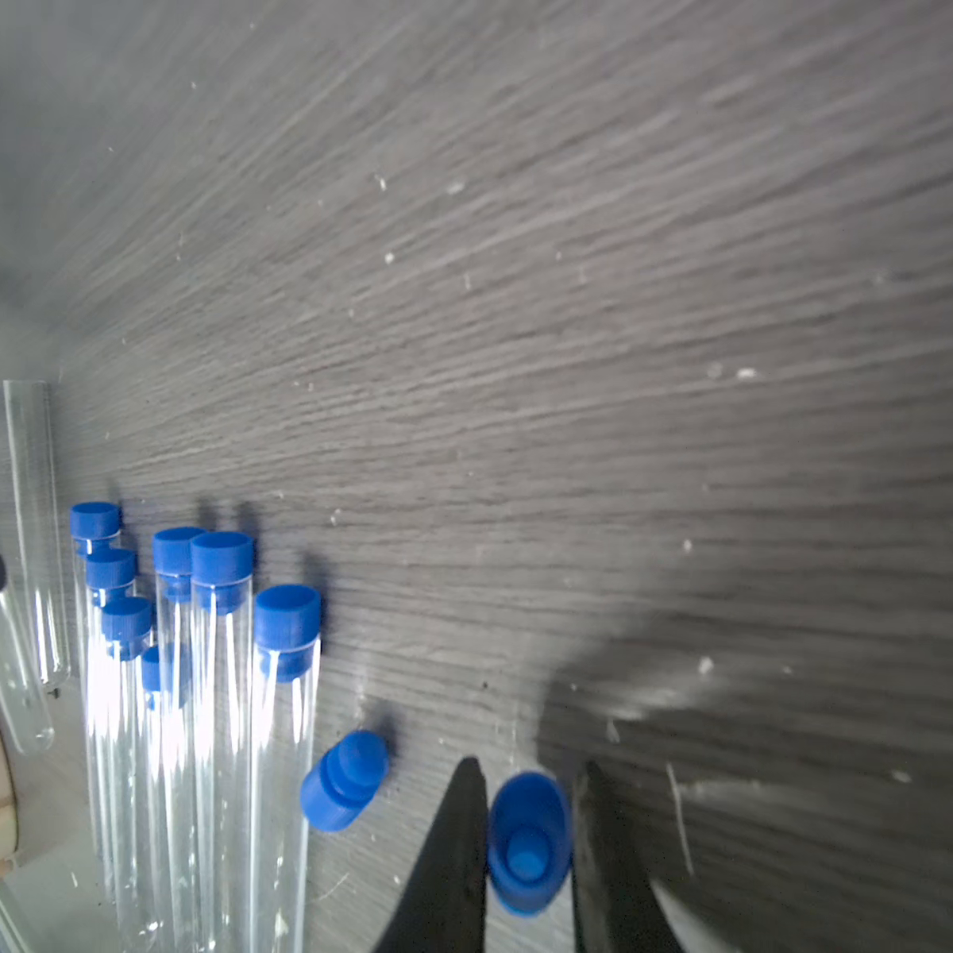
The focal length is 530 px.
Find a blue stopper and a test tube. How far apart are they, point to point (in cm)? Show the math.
Blue stopper: at (345, 779), depth ≈ 12.4 cm
Test tube: at (286, 617), depth ≈ 13.0 cm
Difference across the image ≈ 3.8 cm
Depth difference = 13.0 − 12.4 = 0.6 cm
Straight-line distance = √(difference across the image² + depth difference²) = √(3.8² + 0.6²) = 3.8 cm
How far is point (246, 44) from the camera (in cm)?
13.2
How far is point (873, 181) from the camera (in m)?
0.063
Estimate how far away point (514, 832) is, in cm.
8.2
